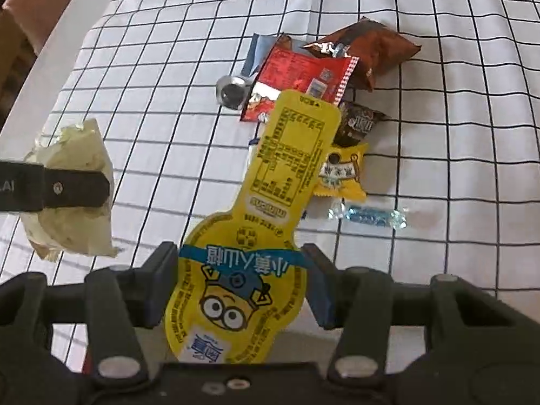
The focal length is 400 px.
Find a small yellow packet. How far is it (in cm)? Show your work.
Pixel: (342, 168)
Opposite edges: (340, 198), (341, 147)
Span in pixels = sqrt((341 - 340)^2 + (198 - 147)^2) = 51 px
True span: about 4.3 cm
Distance from the camera = focal length * true span / span in pixels = 400 * 4.3 / 51 = 33.7 cm
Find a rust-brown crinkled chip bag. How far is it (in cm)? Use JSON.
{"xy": [378, 47], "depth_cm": 35.3}
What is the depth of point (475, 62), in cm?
36.2
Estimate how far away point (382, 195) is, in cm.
33.2
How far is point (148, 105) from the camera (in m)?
0.465
